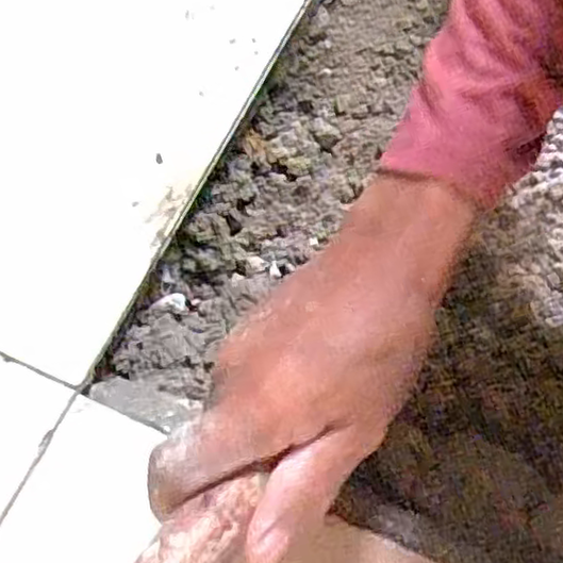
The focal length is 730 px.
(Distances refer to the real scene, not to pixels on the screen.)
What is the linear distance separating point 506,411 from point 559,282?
10.2cm

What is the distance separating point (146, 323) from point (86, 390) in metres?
0.061

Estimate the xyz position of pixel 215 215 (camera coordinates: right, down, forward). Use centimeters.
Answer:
(-4.4, -4.6, 50.1)

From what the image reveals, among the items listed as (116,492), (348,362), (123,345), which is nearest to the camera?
(348,362)

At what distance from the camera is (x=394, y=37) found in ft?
1.852

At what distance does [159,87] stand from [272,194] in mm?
108

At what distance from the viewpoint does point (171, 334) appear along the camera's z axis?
475 mm

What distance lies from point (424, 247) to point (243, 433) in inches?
4.20

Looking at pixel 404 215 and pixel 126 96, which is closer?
pixel 404 215

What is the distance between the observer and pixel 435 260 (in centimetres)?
30.8

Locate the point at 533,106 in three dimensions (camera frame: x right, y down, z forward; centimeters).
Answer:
(11.6, -8.0, 32.1)

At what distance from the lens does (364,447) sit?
0.958 ft

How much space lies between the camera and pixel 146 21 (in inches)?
20.65

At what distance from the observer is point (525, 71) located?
31.0cm

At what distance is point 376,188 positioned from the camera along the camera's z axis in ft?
1.067

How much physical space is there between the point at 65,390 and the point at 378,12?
1.236 feet

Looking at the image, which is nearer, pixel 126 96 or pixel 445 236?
pixel 445 236

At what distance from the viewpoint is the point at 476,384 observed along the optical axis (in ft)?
1.478

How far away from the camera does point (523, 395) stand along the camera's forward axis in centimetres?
45.0

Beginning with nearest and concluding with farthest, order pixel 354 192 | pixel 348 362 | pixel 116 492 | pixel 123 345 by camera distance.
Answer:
1. pixel 348 362
2. pixel 116 492
3. pixel 123 345
4. pixel 354 192

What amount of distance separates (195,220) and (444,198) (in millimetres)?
225

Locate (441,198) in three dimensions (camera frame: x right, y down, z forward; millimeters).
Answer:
(69, -36, 311)

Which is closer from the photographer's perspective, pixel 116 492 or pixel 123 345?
pixel 116 492
